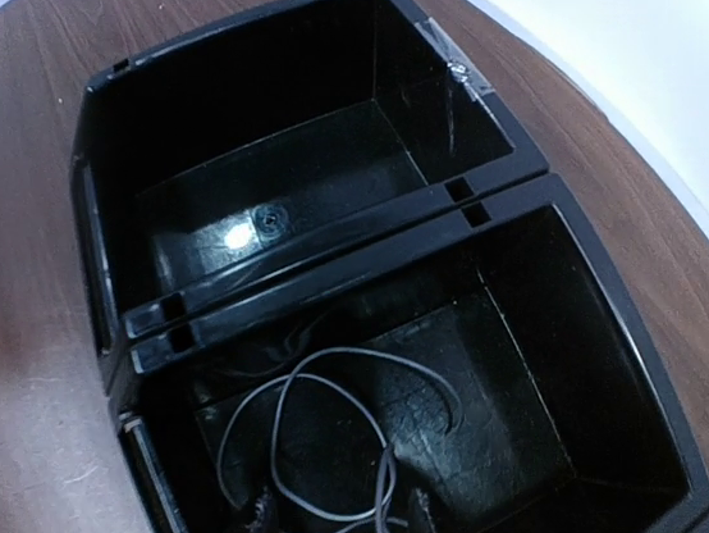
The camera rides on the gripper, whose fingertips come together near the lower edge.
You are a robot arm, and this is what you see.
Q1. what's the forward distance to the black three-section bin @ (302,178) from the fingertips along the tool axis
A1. 15.5cm

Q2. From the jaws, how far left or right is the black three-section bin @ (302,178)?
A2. left: 1.9cm

